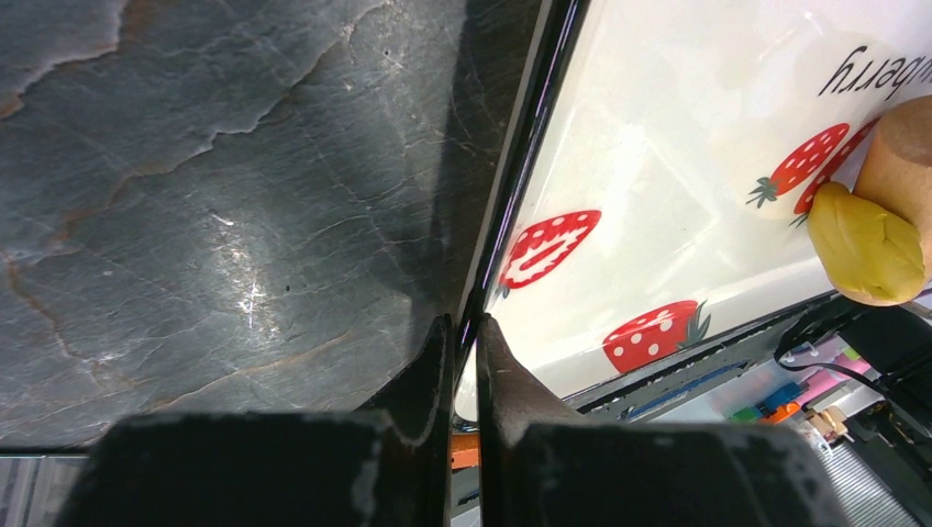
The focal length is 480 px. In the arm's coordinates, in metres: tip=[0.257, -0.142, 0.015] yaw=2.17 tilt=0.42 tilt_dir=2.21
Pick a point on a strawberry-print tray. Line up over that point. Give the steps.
Strawberry-print tray: pixel (723, 96)
Going straight down, the gripper lands at: (454, 299)
Offset right in the image ≈ 0.083 m
Offset up in the image ≈ 0.056 m
Image right, in the arm's axes = (cos(yaw), sin(yaw)) = (cos(2.17), sin(2.17)) = (-0.564, 0.826)
Image up, in the arm's axes = (-sin(yaw), cos(yaw)) = (-0.826, -0.564)
Move = offset right × image right + offset up × image up = 0.083 × (-0.564, 0.826) + 0.056 × (-0.826, -0.564) = (-0.093, 0.037) m
New position = tip + move = (0.257, -0.142) + (-0.093, 0.037) = (0.164, -0.105) m
Length of the move = √((-0.093)² + 0.037²) = 0.100 m
Lined up to begin with (within 0.02 m)? 0.100 ≥ 0.02, so no
